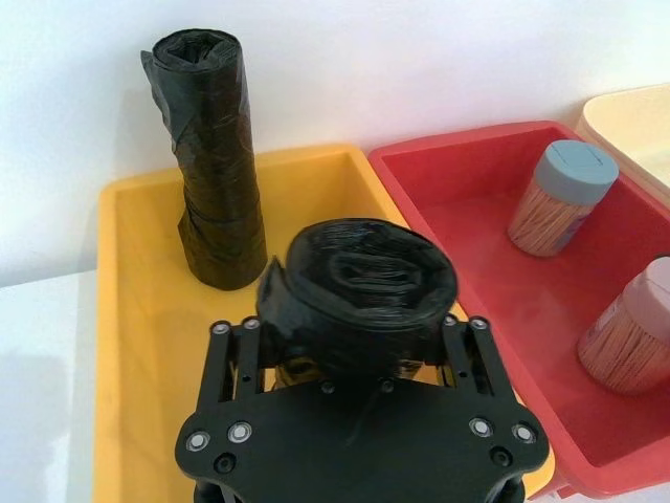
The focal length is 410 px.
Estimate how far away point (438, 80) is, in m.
0.300
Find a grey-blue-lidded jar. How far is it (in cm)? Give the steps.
Position in the image: (576, 173)
Opposite edges: (523, 250), (593, 146)
Size in pixels = √((593 - 523)² + (250 - 146)²) = 125 px
Physical size ≈ 9.6 cm
Distance from the camera = focal length · physical size / size in pixels = 410 · 9.6 / 125 = 31.5 cm
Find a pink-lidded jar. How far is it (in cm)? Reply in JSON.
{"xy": [624, 350], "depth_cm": 25.2}
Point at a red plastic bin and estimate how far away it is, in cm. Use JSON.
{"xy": [456, 183], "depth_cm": 36.9}
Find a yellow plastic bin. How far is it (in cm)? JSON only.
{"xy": [157, 311], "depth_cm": 28.8}
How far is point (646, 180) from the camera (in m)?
0.305
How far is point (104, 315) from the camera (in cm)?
21.0
